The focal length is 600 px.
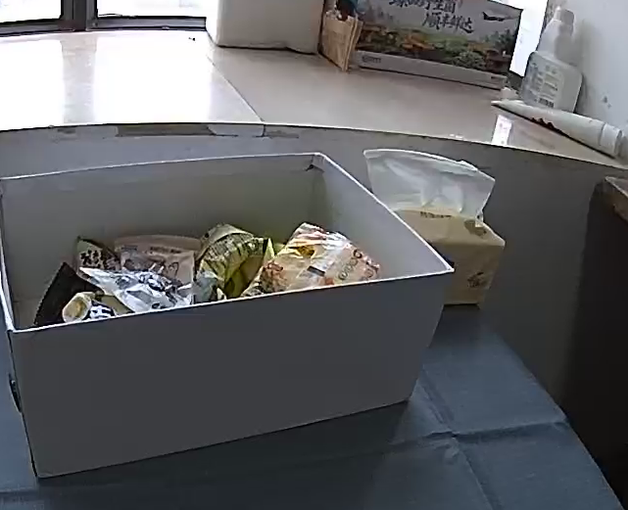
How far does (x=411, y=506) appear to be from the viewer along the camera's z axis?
0.375m

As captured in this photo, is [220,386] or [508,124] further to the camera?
[508,124]

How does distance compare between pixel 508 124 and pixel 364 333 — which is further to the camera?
pixel 508 124

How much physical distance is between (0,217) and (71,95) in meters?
0.244

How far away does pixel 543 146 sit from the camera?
29.26 inches

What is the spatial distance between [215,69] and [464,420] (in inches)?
21.31

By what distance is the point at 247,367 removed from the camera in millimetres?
363

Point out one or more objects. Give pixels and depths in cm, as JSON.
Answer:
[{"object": "snack packets", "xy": [202, 275], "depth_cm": 46.8}, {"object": "white box", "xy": [221, 368], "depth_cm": 35.3}]

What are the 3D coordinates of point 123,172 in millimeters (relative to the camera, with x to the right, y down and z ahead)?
(-153, -71, 476)

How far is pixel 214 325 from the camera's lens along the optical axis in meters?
0.333

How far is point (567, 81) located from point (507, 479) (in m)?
0.674

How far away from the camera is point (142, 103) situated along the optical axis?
597 millimetres

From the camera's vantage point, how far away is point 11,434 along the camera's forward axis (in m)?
0.358

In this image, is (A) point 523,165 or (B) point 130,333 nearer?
(B) point 130,333

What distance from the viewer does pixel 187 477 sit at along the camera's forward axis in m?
0.359

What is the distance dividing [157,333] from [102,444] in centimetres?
9.0

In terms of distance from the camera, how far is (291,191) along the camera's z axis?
55.8 cm

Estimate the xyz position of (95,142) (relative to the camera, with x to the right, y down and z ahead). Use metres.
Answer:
(-0.199, -0.111, 0.534)
